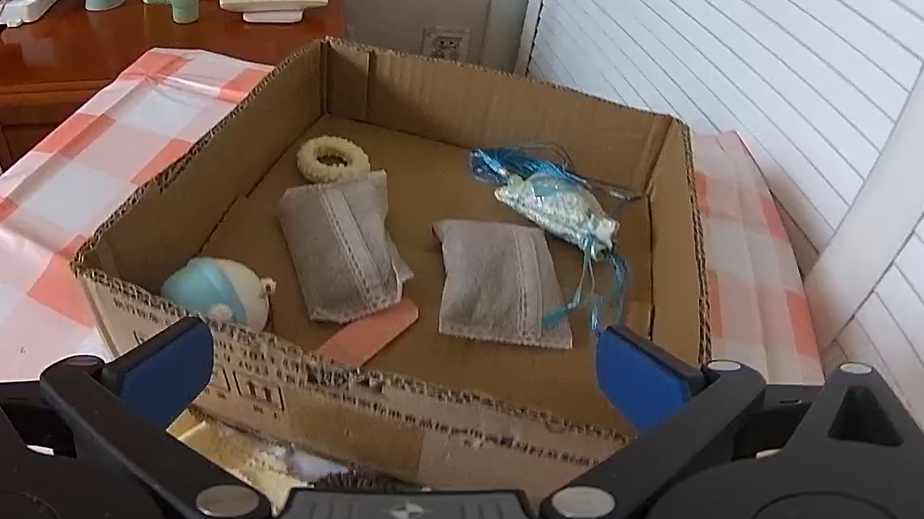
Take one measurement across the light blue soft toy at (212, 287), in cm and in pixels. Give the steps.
True size ~ 4.6 cm
Opposite edges: (170, 275), (269, 304)
Size in the image = sqrt((269 - 170)**2 + (304 - 275)**2) = 103 px
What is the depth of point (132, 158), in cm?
40.2
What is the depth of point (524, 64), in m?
1.061
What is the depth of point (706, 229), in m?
0.386
